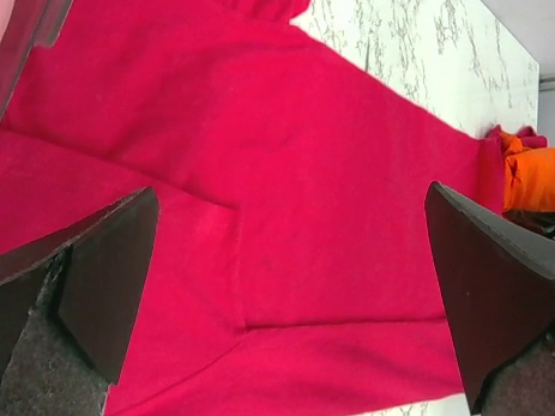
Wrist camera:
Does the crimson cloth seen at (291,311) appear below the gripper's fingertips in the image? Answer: yes
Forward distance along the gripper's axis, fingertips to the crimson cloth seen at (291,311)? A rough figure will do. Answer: 6 cm
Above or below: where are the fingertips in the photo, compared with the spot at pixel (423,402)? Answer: above
